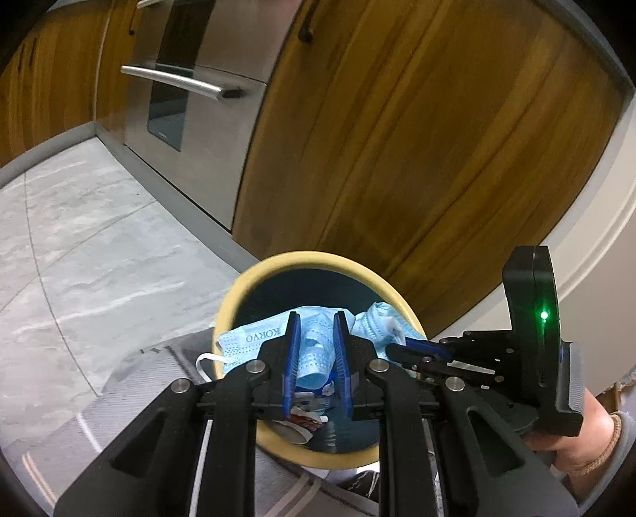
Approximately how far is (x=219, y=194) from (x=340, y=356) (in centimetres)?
45.7

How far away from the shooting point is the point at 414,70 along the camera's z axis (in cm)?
20.2

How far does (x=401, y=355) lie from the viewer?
18.8 cm

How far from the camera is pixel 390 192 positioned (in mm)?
300

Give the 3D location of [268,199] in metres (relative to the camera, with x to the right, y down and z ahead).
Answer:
(-0.080, -0.105, 0.406)

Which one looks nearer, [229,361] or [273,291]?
[229,361]

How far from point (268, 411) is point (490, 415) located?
6.6 cm

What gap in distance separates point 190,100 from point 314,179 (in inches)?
12.84

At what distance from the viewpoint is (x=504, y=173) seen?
0.689 ft

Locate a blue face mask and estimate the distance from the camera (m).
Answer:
(314, 354), 0.128 m

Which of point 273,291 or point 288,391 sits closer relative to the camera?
point 288,391

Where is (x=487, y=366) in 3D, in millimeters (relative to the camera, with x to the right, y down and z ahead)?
(136, 83, 144)

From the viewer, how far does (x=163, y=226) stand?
581 mm

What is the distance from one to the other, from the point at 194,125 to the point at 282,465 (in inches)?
21.98

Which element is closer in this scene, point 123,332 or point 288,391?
point 288,391

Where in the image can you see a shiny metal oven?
(191,92)

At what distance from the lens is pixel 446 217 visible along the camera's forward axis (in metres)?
0.278

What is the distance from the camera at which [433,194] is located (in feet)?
0.893

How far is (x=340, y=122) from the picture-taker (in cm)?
28.1
